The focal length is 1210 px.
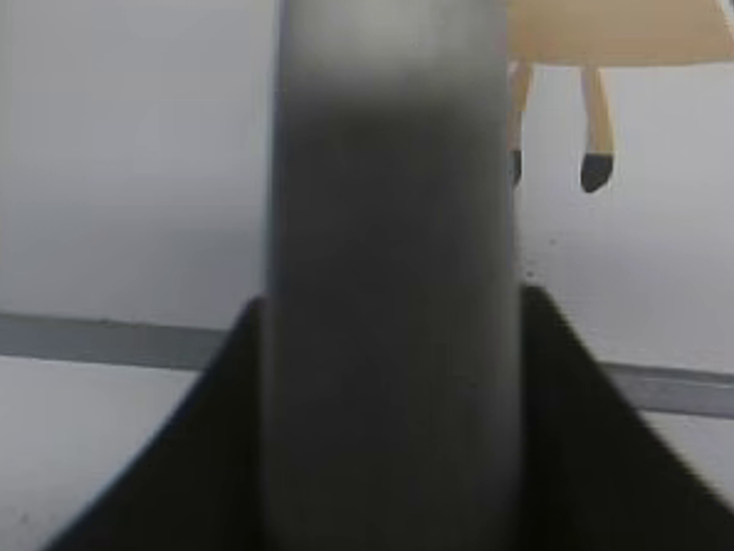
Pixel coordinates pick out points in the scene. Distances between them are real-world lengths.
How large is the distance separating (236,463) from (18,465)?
16.8 centimetres

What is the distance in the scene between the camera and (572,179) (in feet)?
0.694

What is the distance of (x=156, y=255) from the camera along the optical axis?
229 mm

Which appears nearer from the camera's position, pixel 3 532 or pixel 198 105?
pixel 198 105

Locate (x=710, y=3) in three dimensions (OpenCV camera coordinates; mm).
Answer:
(59, -46, 202)

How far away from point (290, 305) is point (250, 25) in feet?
0.439

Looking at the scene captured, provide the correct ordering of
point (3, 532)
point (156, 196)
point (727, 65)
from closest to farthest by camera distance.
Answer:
point (727, 65)
point (156, 196)
point (3, 532)

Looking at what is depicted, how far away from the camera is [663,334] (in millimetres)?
214

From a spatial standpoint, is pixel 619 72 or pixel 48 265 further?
pixel 48 265

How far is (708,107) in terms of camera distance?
0.205 metres

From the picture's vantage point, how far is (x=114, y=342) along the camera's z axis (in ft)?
0.768

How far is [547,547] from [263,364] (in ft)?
0.083

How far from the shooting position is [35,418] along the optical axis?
24.4 centimetres

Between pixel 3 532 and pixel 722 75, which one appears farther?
pixel 3 532

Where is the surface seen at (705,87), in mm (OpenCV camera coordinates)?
(58, -32, 205)

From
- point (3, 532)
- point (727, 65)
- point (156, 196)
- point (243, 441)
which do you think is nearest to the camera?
point (243, 441)

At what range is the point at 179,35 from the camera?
22.0 cm

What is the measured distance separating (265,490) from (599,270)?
0.133m

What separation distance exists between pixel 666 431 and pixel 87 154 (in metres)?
0.118

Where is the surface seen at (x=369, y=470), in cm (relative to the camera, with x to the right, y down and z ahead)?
(0.0, 1.4, 8.9)

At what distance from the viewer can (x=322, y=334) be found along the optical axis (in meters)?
0.091

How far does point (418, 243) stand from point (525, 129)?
126 mm

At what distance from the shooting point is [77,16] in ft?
0.731
